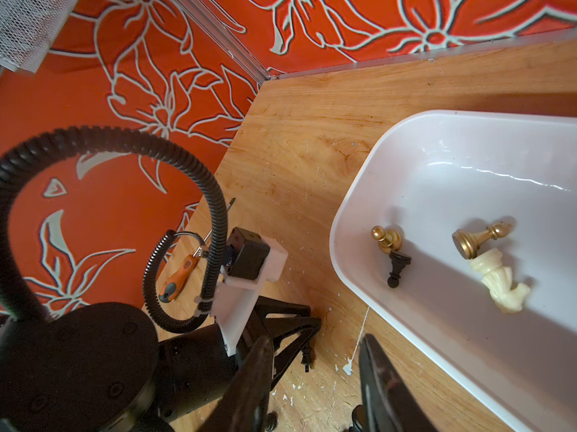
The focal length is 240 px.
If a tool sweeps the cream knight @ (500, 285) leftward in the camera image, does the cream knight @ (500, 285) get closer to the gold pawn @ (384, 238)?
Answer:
Yes
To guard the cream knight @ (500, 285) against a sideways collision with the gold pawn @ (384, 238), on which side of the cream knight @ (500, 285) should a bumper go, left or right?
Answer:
Left
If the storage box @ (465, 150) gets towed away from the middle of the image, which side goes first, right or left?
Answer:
Right
